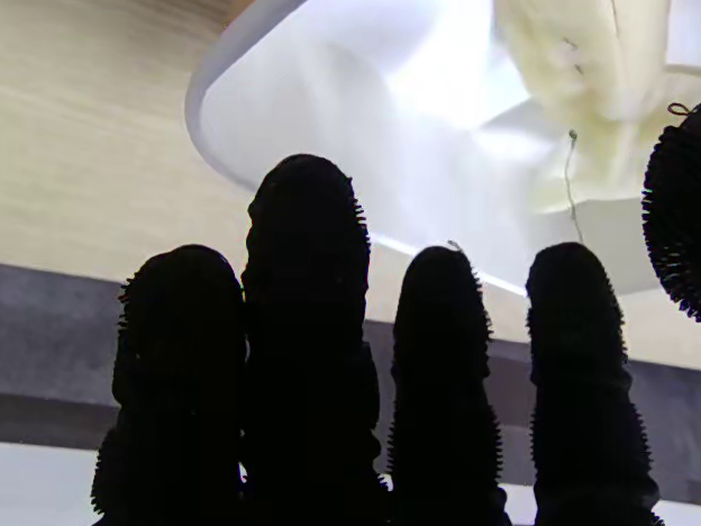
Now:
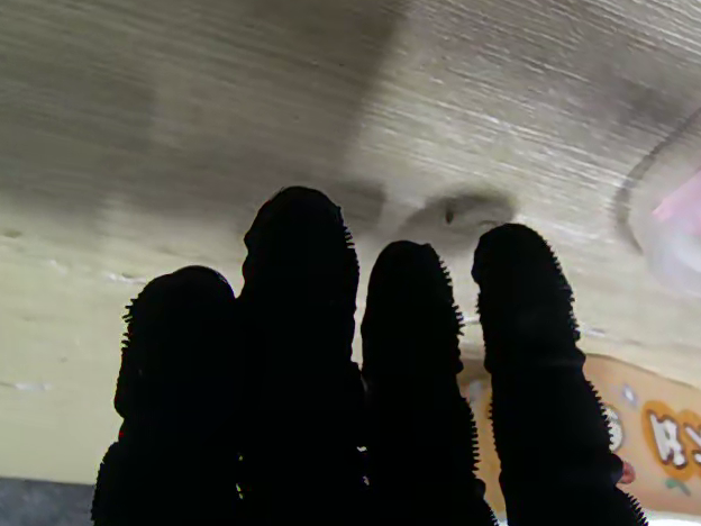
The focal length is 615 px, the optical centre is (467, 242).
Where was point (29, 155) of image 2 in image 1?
out of view
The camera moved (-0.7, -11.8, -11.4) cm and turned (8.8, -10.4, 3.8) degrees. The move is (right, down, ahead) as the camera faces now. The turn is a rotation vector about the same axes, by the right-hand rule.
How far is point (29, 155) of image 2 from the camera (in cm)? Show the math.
Match in image 1: out of view, so can't triangulate
Depth ≈ 12.6 cm
